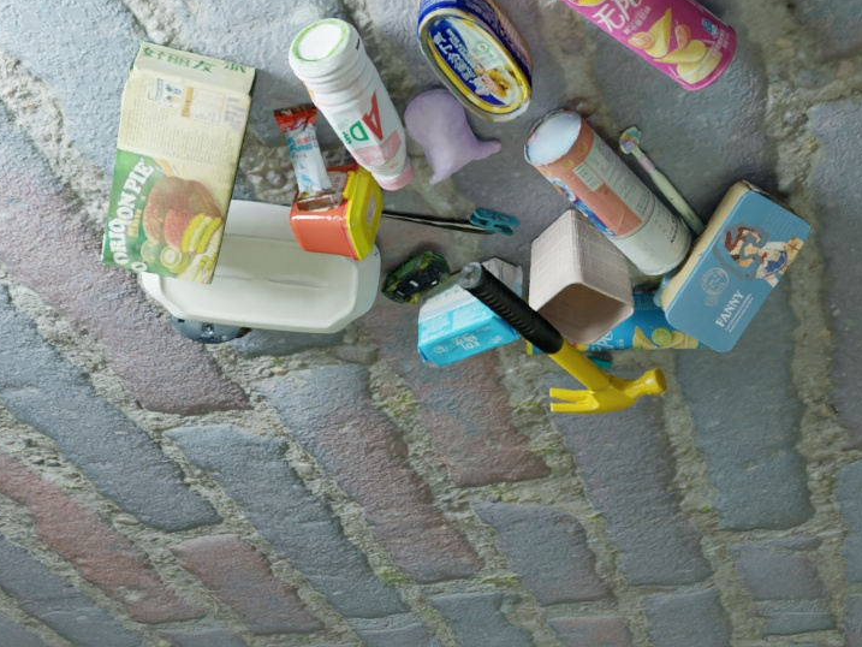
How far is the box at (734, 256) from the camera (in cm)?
117.5
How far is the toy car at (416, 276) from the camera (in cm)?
127.5
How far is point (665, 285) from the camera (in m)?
1.212
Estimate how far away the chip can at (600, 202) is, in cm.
114.4
